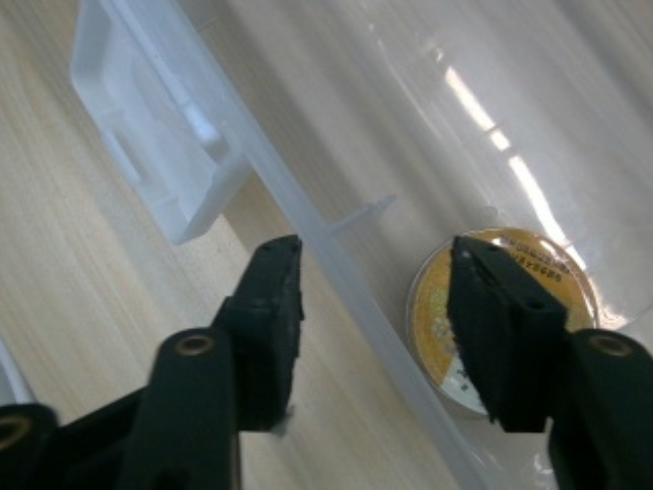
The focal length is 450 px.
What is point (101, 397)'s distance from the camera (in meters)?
0.186

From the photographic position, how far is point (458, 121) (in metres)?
0.197

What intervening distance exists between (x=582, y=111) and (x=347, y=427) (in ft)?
0.573

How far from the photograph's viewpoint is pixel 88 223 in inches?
7.61

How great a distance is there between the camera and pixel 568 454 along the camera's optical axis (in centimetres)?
6.7

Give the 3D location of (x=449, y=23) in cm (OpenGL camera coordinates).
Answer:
(5.7, 10.2, -20.2)

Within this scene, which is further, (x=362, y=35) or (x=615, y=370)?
(x=362, y=35)

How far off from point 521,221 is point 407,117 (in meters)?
0.068

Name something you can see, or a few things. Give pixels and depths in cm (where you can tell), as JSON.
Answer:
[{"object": "round gold label", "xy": [435, 305], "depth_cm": 16.4}, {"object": "white latch", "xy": [156, 154]}]

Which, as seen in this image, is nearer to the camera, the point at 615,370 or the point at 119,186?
the point at 615,370

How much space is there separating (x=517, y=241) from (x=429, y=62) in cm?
9.2

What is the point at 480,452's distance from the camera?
7.21 inches

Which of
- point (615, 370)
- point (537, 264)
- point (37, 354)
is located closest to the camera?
point (615, 370)

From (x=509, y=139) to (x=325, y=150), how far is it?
0.082m

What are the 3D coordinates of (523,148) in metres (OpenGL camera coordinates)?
(0.088, 0.043, -0.196)

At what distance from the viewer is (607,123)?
7.75 inches

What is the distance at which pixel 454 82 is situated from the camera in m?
0.199

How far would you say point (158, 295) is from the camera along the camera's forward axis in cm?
19.0
